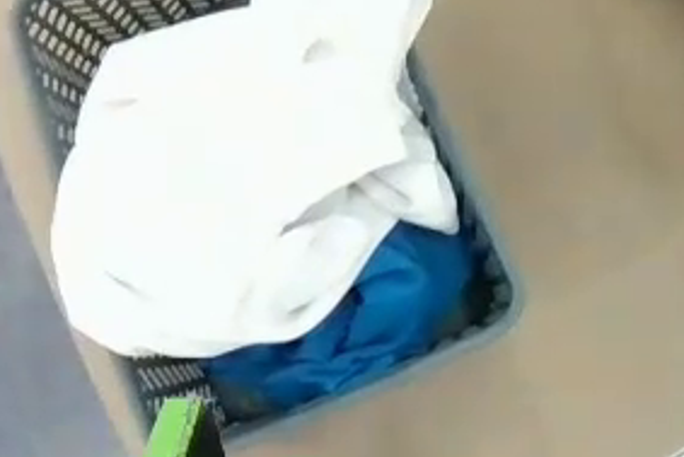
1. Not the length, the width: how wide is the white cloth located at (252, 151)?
0.200 metres.
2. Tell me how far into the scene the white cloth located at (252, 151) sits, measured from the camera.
0.424 metres.
